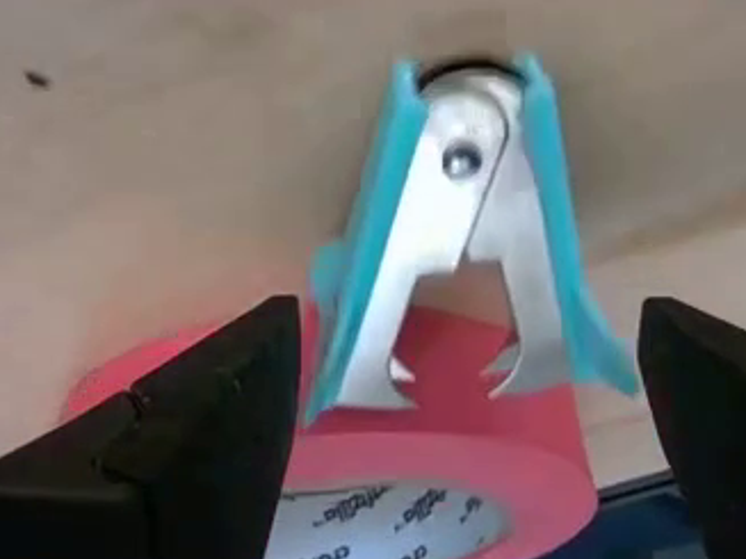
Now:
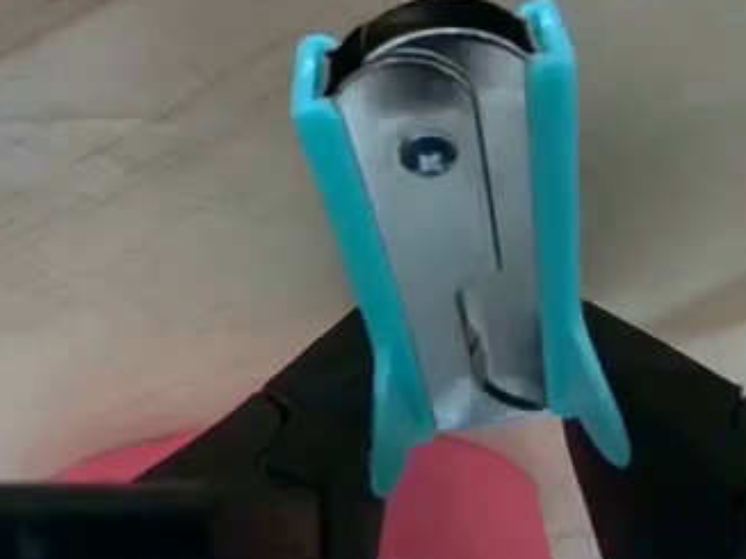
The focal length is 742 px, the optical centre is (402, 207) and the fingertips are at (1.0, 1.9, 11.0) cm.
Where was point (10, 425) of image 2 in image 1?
[61, 317]
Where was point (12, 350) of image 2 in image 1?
[79, 232]
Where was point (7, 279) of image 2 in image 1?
[80, 157]
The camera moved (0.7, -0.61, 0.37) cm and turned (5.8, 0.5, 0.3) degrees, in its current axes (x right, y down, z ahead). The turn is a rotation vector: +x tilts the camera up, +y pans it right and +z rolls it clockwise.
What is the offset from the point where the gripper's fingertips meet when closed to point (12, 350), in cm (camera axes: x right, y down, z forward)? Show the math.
Match in image 1: (79, 232)
Lens distortion: small
With the camera's turn undone = (79, 232) rotated by (-5.8, -0.5, -0.3) degrees = (69, 310)
Parallax in x = 69 - 12 = 57 px
Pixels from centre = 69 - 402 = -333 px
Depth = (focal length * move right - pixels from centre * move ahead) / parallax = (742 * 0.7 - (-333) * 0.37) / 57 = (519.4 - (-123.21)) / 57 = 642.61 / 57 = 11.3 cm
Right of the camera = (x - centre x) * depth / focal length = (12 - 402) * 11.3 / 742 = -5.9 cm
Down from the camera = (y - centre y) * depth / focal length = (350 - 207) * 11.3 / 742 = 2.2 cm
Offset = (right, down, depth) - fingertips = (-5.9, 2.2, 11.3) - (1.0, 1.9, 11.0) = (-6.9, 0.3, 0.3) cm
If I closed now, would that point be between the fingertips? no
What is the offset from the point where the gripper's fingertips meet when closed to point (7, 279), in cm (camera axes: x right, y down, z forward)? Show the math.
Match in image 1: (80, 157)
Lens distortion: small
With the camera's turn undone = (80, 157) rotated by (-5.8, -0.5, -0.3) degrees = (73, 234)
Parallax in x = 73 - 7 = 66 px
Pixels from centre = 73 - 402 = -329 px
Depth = (focal length * move right - pixels from centre * move ahead) / parallax = (742 * 0.7 - (-329) * 0.37) / 66 = (519.4 - (-121.73)) / 66 = 641.13 / 66 = 9.7 cm
Right of the camera = (x - centre x) * depth / focal length = (7 - 402) * 9.7 / 742 = -5.2 cm
Down from the camera = (y - centre y) * depth / focal length = (279 - 207) * 9.7 / 742 = 0.9 cm
Offset = (right, down, depth) - fingertips = (-5.2, 0.9, 9.7) - (1.0, 1.9, 11.0) = (-6.2, -1.0, -1.3) cm
If I closed now, would that point be between the fingertips? no
